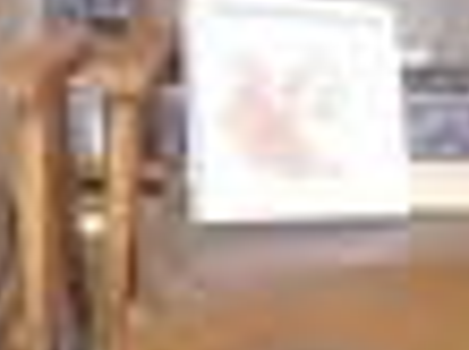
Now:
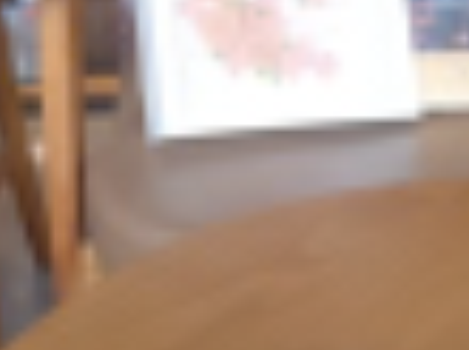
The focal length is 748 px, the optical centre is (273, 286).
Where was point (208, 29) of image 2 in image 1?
[243, 137]
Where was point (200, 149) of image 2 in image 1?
[231, 232]
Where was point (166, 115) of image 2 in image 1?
[205, 204]
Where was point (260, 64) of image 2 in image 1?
[282, 167]
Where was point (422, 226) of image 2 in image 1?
[386, 292]
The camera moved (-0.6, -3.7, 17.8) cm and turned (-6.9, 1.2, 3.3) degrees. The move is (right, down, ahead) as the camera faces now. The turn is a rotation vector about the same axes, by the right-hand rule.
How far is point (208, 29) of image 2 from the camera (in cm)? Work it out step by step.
Same point in image 1: (243, 137)
Lens distortion: too large to triangulate
Depth by eye ≈ 68.3 cm
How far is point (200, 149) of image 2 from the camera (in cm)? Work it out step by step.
Same point in image 1: (231, 232)
Lens distortion: small
Corrected for the turn = (231, 232) rotated by (6.9, -1.2, -3.3) degrees = (209, 143)
Disparity in x = 209 - 200 = 9 px, too small to triangulate
Depth by eye ≈ 67.8 cm
